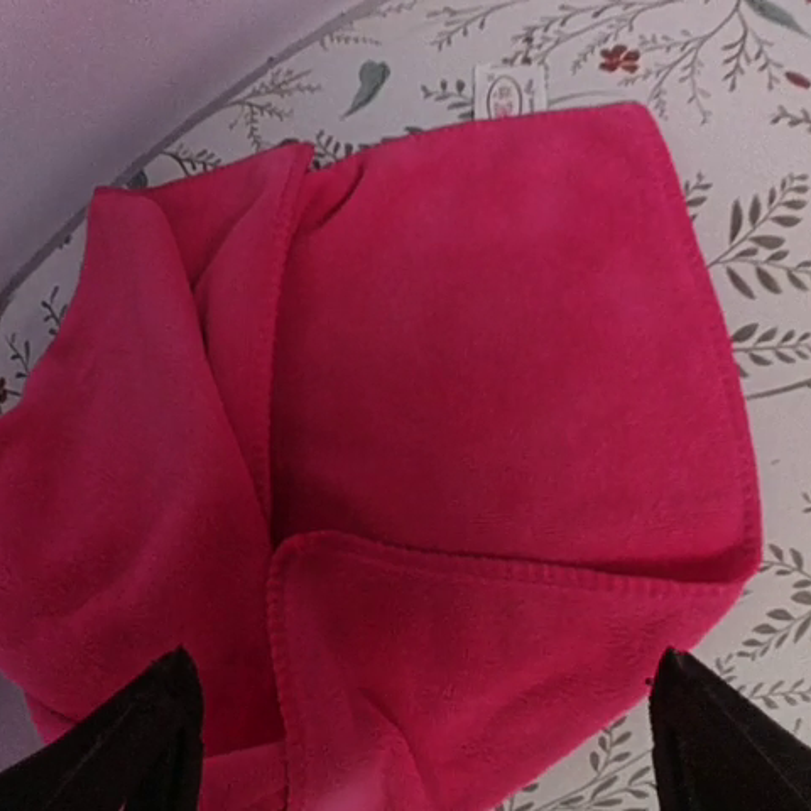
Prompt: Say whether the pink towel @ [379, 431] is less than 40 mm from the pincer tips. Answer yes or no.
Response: no

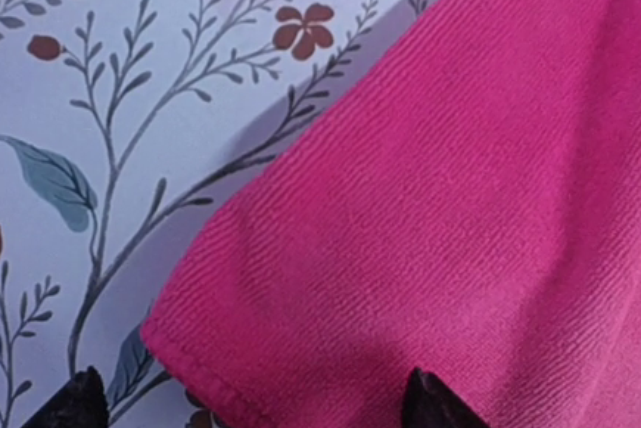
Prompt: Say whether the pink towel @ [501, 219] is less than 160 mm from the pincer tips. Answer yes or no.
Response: yes

